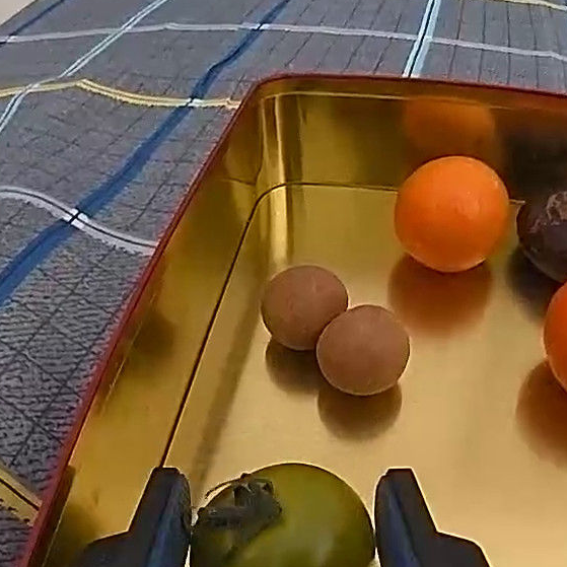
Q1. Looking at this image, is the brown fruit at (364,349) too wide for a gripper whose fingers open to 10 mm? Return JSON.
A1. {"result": true}

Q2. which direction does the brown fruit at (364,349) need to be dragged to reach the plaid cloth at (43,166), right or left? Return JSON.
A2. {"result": "left"}

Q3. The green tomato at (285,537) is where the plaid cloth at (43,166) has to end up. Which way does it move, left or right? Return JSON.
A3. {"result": "right"}

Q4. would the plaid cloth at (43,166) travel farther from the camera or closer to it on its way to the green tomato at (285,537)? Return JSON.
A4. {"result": "closer"}

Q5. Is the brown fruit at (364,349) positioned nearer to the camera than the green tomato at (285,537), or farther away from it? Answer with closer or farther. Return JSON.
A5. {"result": "farther"}

